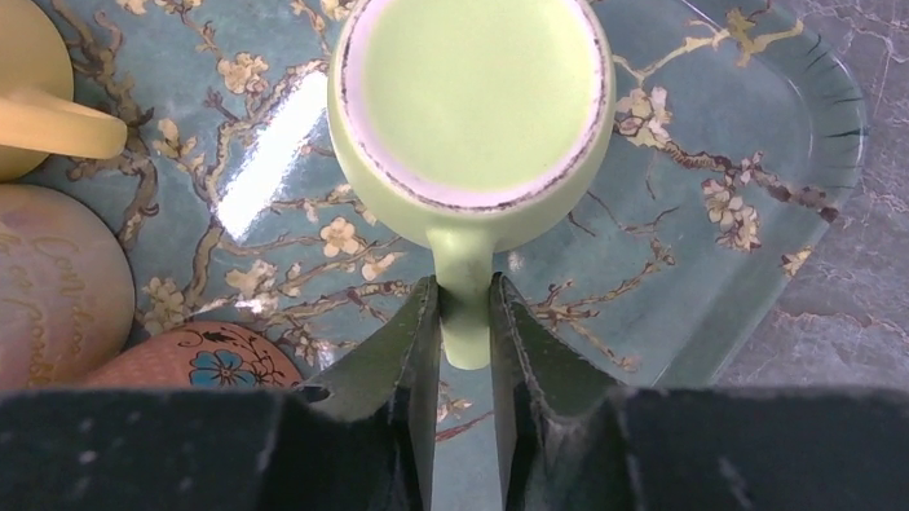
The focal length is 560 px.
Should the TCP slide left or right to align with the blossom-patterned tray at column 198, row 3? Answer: Left
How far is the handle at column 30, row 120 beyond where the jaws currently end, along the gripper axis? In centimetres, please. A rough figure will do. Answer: 5 cm
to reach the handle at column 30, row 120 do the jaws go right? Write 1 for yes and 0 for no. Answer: 0
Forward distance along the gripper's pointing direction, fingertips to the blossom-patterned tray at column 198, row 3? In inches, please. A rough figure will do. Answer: 5 in
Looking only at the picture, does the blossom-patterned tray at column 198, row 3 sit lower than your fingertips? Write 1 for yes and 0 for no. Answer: 0
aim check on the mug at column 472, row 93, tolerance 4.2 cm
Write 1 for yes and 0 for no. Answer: 0
